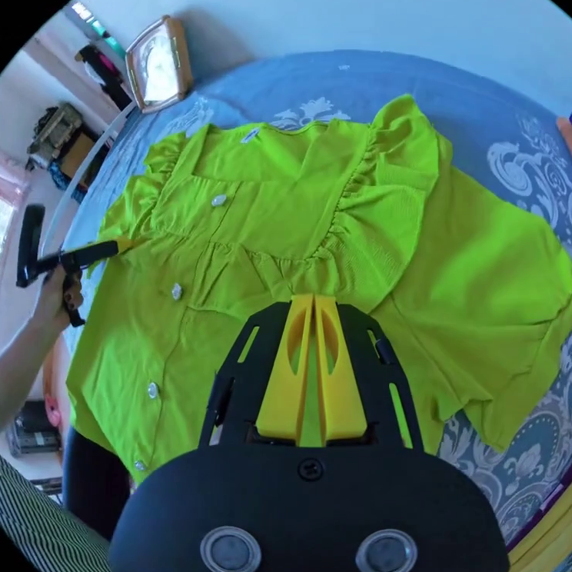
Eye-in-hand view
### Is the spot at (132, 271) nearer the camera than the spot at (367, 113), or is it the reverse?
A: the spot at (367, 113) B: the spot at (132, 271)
A

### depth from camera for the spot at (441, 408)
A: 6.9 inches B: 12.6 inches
A

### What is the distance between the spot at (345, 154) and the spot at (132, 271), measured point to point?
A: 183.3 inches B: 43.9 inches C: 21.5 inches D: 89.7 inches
C

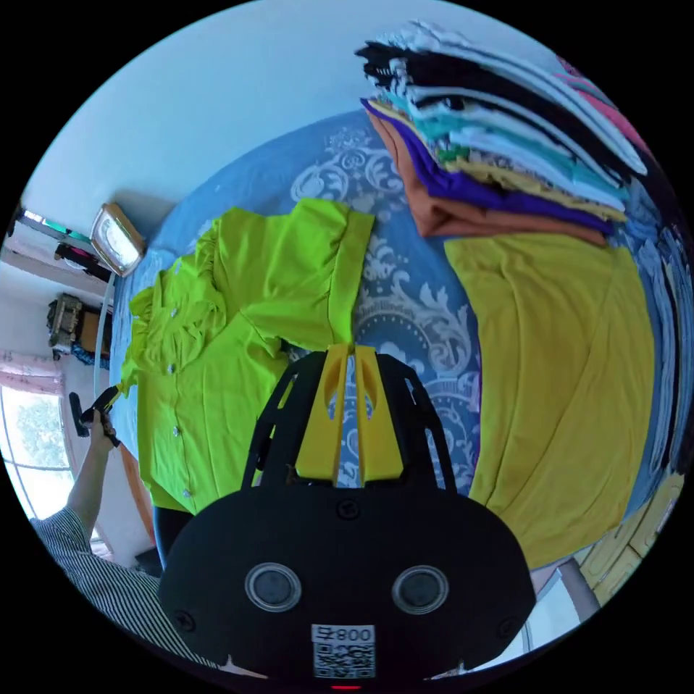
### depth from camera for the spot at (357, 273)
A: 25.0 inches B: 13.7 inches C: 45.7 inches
B

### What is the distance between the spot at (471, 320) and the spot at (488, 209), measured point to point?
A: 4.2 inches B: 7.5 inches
B

